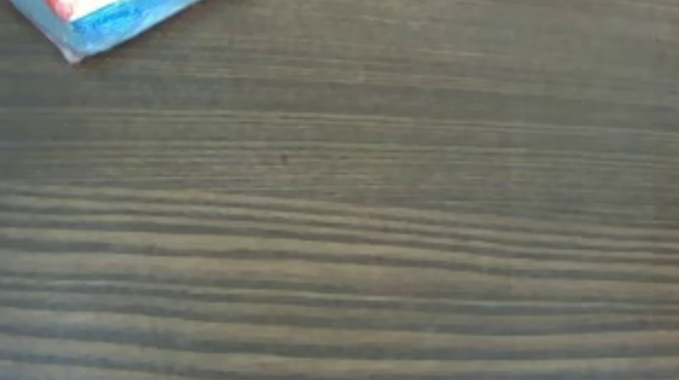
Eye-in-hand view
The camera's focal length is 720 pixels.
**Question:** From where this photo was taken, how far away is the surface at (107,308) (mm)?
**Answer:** The surface at (107,308) sits about 228 mm away.

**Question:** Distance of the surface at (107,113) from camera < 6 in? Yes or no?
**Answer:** No

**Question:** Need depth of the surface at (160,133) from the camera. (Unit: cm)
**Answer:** That's 25.7 cm.

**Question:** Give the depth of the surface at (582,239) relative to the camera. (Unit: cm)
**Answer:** Looks like 27.6 cm.

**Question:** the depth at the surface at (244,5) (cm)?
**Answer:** Approximately 29.0 cm.

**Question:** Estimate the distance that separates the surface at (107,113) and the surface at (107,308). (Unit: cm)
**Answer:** Somewhere around 7.0 cm.

